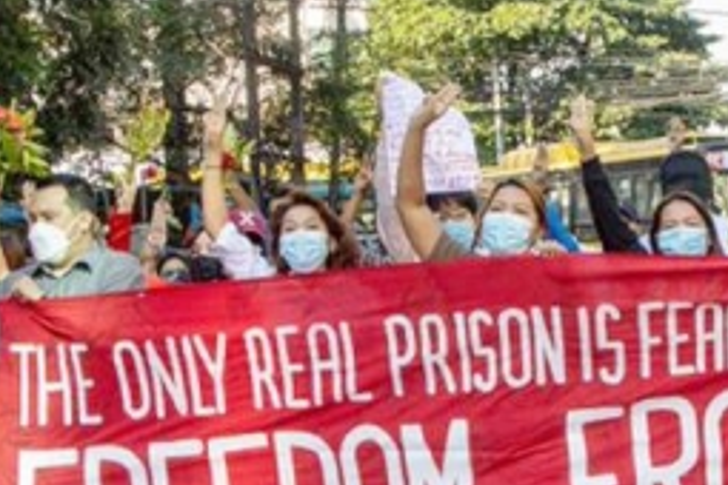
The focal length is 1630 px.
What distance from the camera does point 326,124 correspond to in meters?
29.9

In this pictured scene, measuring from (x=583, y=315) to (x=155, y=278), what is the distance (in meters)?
2.42

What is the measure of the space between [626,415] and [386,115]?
2.13m

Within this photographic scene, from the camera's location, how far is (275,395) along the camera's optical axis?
5155mm

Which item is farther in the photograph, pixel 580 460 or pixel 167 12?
pixel 167 12

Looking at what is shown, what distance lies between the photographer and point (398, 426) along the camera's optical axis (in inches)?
201

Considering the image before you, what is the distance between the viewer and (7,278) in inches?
212

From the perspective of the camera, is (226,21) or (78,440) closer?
(78,440)

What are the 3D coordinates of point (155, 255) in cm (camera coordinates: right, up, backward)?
(-89, -6, -703)

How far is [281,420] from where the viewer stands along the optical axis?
514cm

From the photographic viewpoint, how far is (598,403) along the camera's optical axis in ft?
16.7

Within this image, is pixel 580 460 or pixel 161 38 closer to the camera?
pixel 580 460

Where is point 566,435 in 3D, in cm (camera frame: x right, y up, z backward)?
(63, -60, -507)

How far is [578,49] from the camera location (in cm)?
4736

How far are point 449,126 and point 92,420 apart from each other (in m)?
2.39

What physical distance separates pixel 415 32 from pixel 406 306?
4302 cm

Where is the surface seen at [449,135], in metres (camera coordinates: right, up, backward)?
(0.36, 0.45, -6.90)

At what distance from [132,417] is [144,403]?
0.19 feet

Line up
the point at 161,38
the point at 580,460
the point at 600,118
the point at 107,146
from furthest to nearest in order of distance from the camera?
the point at 600,118, the point at 161,38, the point at 107,146, the point at 580,460

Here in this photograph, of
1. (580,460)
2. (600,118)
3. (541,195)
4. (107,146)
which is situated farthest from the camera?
(600,118)

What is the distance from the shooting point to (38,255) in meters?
5.34

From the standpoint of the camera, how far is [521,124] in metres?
47.2

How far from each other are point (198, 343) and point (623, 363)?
4.42ft
